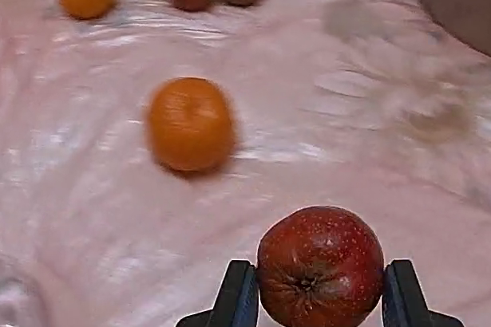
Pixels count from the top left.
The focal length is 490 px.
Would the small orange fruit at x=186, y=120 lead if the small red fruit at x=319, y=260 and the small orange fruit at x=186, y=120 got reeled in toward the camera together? No
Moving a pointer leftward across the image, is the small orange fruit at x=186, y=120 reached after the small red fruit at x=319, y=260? Yes
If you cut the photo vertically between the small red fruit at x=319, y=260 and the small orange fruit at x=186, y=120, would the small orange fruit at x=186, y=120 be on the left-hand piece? Yes
